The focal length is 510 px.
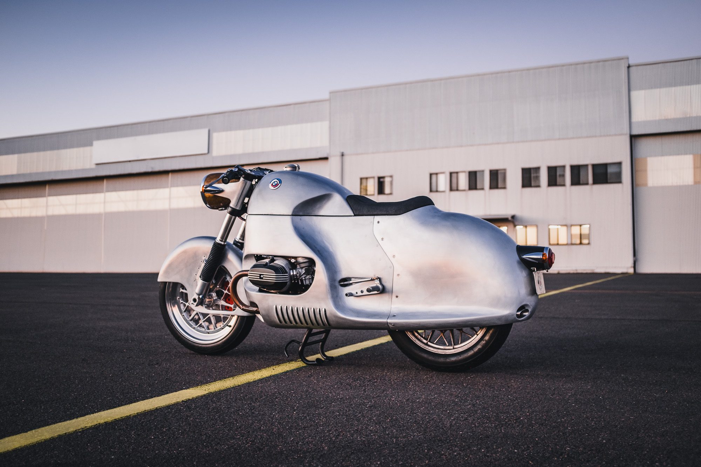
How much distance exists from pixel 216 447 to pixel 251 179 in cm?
221

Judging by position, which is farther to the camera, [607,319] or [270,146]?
[270,146]

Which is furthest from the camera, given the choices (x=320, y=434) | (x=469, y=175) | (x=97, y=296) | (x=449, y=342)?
(x=469, y=175)

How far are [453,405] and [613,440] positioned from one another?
0.78m

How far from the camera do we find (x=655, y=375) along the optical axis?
132 inches

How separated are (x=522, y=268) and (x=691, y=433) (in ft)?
4.07

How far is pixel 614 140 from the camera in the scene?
25.7 meters

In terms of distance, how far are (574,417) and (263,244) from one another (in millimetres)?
2153

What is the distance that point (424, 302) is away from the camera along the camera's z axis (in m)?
3.22

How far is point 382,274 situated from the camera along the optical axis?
3.32 m

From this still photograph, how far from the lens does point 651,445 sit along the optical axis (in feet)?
6.79

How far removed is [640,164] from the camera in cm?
2580

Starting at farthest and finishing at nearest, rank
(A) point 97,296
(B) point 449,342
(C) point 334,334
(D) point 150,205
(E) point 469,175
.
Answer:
(D) point 150,205 → (E) point 469,175 → (A) point 97,296 → (C) point 334,334 → (B) point 449,342

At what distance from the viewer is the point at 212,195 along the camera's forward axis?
3.93 meters

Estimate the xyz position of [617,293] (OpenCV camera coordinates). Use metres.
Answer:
(5.63, 1.27, 10.73)

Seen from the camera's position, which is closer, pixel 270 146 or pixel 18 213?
pixel 270 146

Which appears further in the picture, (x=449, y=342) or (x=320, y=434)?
(x=449, y=342)

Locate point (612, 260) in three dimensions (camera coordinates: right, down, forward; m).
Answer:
(13.19, 1.34, 25.64)

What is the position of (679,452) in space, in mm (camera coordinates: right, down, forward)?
(1282, 855, 1981)

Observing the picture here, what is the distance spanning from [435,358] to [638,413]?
1197mm

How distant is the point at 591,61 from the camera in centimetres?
2611

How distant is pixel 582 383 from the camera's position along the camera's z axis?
314cm

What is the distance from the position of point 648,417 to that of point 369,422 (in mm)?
1347
